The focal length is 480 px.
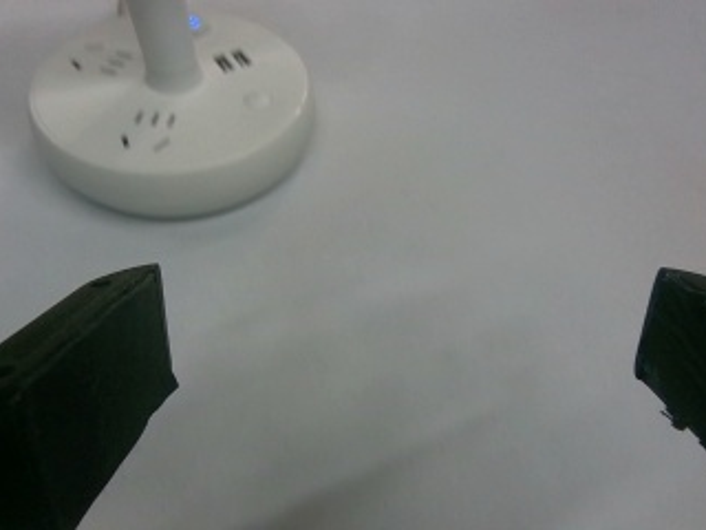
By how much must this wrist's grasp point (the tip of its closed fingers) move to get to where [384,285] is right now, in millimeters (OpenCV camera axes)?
(2, 1, 80)

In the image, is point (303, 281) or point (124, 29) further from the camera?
point (124, 29)

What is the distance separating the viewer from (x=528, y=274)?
202mm

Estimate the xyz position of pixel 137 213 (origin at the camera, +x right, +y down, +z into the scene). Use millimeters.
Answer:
(-87, -21, 194)

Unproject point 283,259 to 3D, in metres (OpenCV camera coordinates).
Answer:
(-0.028, -0.002, 0.196)

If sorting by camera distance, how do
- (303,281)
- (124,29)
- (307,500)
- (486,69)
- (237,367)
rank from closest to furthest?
(307,500) < (237,367) < (303,281) < (124,29) < (486,69)

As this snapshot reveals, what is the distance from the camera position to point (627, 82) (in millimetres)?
290

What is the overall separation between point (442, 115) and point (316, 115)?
0.068 metres

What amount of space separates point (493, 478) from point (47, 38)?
0.312 m

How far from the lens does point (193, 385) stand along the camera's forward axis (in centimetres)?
16.4

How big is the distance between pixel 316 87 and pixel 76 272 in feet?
0.502

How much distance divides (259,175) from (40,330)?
13.7 centimetres

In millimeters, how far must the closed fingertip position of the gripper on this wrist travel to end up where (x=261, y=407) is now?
76

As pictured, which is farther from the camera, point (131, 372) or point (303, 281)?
point (303, 281)

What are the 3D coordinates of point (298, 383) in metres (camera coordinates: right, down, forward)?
(-0.019, 0.041, 0.168)

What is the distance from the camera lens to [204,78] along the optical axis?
0.209 metres

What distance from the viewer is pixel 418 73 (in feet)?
0.907

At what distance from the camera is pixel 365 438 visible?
0.522ft

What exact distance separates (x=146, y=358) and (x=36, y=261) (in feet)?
0.456

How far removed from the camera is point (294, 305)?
18.5cm

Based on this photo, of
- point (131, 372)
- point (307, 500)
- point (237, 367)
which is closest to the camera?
point (131, 372)

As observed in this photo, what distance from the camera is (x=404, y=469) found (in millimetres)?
155

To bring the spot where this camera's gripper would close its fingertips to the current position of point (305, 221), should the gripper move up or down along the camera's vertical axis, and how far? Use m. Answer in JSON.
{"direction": "up", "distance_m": 0.026}

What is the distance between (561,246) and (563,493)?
10.4 centimetres

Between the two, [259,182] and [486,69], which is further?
[486,69]

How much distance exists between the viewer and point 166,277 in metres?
0.187

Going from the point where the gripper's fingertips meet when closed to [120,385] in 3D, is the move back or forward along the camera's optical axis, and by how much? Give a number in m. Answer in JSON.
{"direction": "back", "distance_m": 0.039}
